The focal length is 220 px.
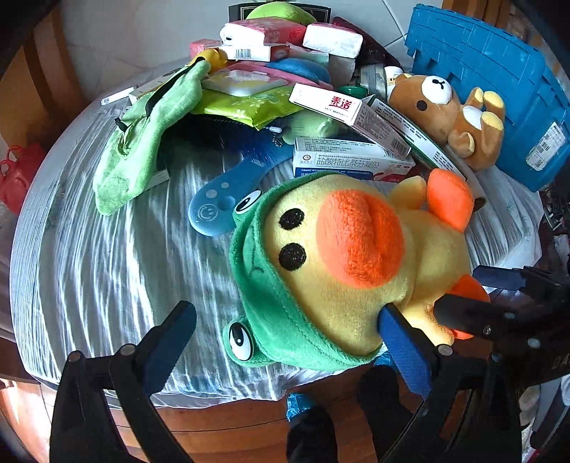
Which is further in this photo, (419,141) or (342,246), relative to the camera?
(419,141)

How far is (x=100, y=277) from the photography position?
16.2 centimetres

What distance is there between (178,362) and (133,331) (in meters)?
0.05

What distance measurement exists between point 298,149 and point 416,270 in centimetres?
14.7

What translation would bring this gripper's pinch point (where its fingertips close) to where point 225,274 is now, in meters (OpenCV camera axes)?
(-0.047, -0.007, 0.042)

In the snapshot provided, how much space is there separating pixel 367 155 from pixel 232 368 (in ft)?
0.73

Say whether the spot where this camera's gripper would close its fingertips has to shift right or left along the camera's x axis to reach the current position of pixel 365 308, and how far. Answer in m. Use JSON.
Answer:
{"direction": "right", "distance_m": 0.037}

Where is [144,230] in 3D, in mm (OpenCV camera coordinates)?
(-139, -9, 186)

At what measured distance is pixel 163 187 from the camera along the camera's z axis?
0.698ft

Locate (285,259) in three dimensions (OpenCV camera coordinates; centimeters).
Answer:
(0.1, 0.9, 9.9)

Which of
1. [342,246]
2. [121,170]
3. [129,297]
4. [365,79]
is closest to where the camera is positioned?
[342,246]

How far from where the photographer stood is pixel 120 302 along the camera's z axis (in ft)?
0.50

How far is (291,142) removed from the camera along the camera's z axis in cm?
21.5

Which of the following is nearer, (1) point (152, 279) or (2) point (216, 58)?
(1) point (152, 279)

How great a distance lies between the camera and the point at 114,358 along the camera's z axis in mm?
53

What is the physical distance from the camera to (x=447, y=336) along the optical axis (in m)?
0.09

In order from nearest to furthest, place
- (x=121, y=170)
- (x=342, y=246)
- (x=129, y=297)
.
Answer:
(x=342, y=246) < (x=129, y=297) < (x=121, y=170)

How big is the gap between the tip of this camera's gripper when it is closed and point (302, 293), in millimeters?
38

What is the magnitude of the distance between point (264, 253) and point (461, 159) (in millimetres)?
279

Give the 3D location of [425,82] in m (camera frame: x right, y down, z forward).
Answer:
(0.172, -0.193, 0.171)

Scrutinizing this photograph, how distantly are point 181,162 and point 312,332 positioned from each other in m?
0.23

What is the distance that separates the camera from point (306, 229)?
0.10 metres

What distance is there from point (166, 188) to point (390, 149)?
0.23 meters

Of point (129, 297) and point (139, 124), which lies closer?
point (129, 297)

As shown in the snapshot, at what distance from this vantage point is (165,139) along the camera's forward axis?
0.23 metres

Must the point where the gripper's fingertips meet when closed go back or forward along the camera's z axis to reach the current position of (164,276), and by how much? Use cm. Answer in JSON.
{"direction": "forward", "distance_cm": 3.7}

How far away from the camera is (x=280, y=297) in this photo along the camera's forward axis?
95mm
